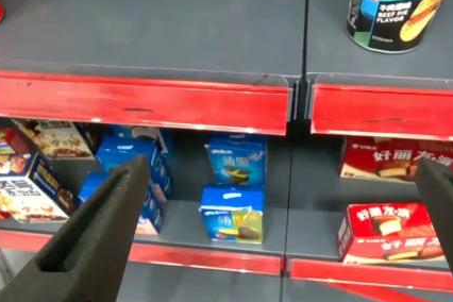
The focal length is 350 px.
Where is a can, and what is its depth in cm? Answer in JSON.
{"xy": [392, 12], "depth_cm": 25.8}
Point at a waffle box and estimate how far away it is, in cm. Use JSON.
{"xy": [381, 158], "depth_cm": 67.2}
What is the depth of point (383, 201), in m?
0.70
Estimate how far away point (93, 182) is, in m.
0.60
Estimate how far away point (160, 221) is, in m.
0.69
